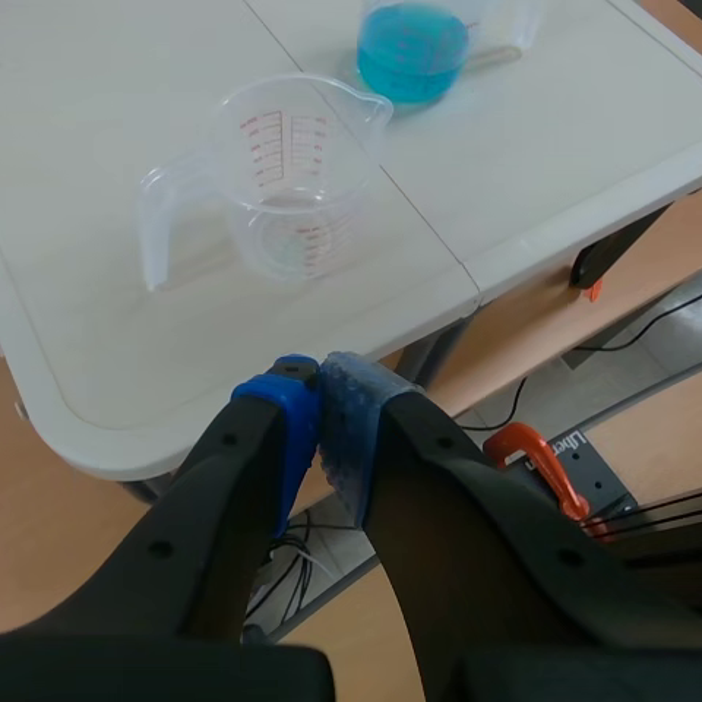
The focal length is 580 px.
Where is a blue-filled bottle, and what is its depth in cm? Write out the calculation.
Position in the image: (411, 43)
Endpoints: (359, 48), (465, 58)
Apparent span = √((465 - 359)² + (58 - 48)²) = 106 px
Actual span ≈ 7.3 cm
Distance from the camera = focal length × actual span / apparent span = 580 × 7.3 / 106 = 39.9 cm
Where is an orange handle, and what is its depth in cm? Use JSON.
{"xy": [518, 438], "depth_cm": 52.9}
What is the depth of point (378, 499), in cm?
10.6
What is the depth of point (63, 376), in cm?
32.7
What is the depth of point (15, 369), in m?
0.327
